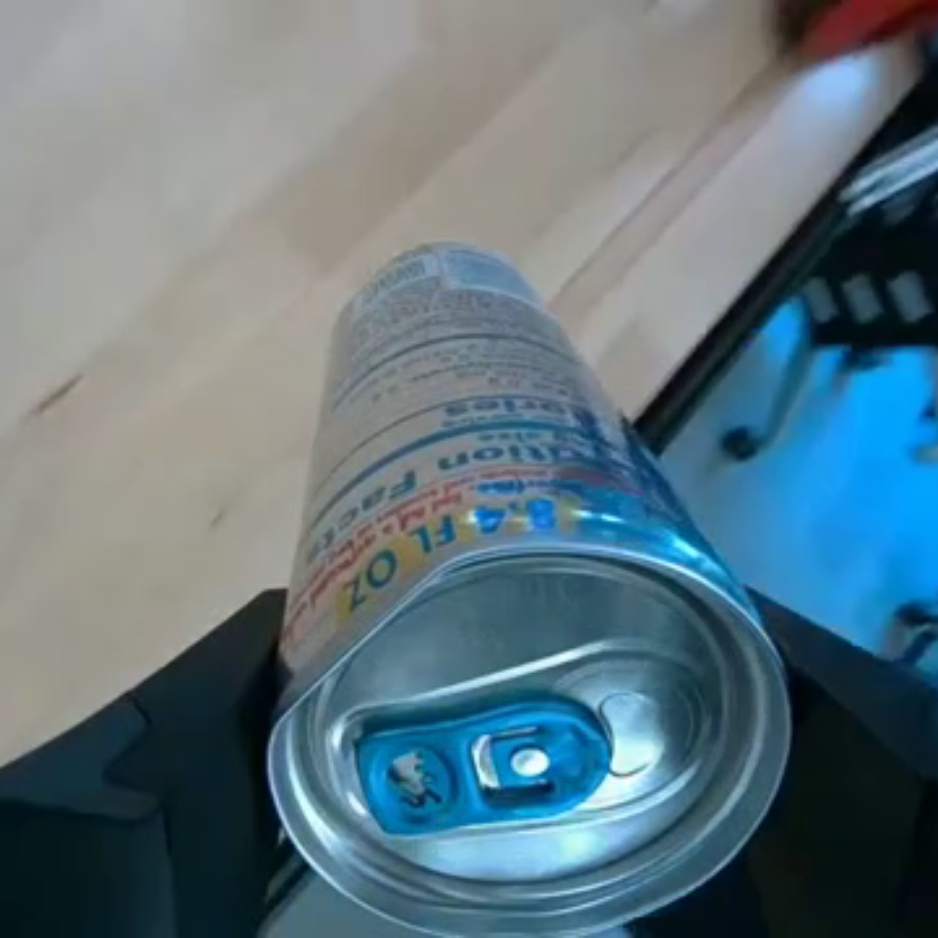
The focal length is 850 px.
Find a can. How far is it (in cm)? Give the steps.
Pixel: (530, 746)
Endpoints: (269, 761), (667, 489)
Size in pixels = √((667 - 269)² + (761 - 489)²) = 482 px
Real size ≈ 4.9 cm
Depth = focal length · real size / size in pixels = 850 · 4.9 / 482 = 8.6 cm
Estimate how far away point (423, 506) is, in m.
0.09
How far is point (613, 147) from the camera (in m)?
0.47
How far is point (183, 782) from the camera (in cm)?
6.0
